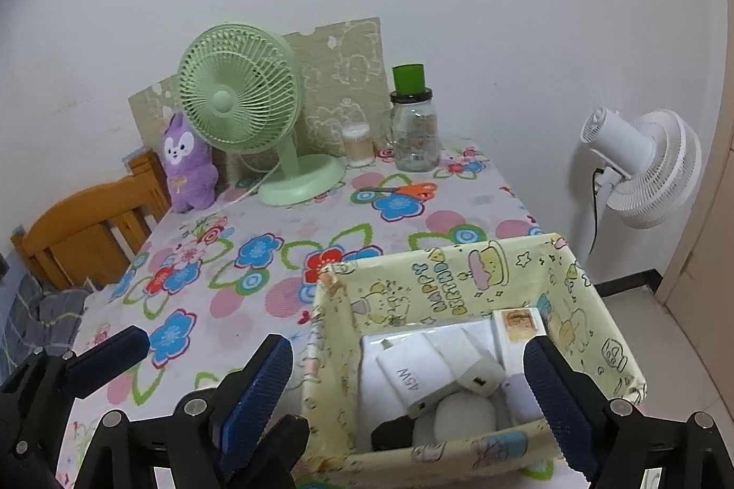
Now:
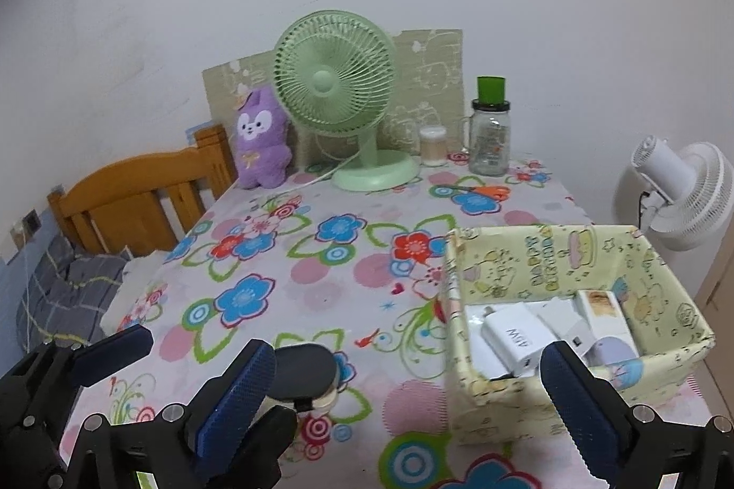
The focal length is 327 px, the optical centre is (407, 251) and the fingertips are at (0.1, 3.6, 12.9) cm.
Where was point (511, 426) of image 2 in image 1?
[394, 481]
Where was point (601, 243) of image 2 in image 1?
[513, 259]
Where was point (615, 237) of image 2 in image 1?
[531, 250]
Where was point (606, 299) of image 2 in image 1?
[527, 319]
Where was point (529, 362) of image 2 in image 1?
[424, 405]
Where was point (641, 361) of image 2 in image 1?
[526, 433]
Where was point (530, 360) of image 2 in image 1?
[425, 403]
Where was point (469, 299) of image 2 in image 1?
[366, 331]
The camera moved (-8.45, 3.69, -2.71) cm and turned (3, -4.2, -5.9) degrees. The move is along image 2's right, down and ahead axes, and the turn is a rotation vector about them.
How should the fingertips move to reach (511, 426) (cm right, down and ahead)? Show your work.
Same point in image 1: (394, 481)
Lens distortion: too large to triangulate
Depth ≈ 18.6 cm
Right of the camera ≈ 6.9 cm
Down from the camera ≈ 11.6 cm
From the fingertips = (right, down, depth) − fingertips = (6.9, 11.6, 18.6) − (0.1, 3.6, 12.9) = (6.8, 8.0, 5.7) cm
Is that point where the fingertips would close? no
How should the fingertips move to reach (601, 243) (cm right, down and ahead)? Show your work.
Same point in image 1: (513, 259)
Lens distortion: too large to triangulate
Depth ≈ 27.4 cm
Right of the camera ≈ 18.7 cm
Down from the camera ≈ -0.7 cm
From the fingertips = (right, down, depth) − fingertips = (18.7, -0.7, 27.4) − (0.1, 3.6, 12.9) = (18.6, -4.3, 14.5) cm
Is that point where the fingertips would close? no
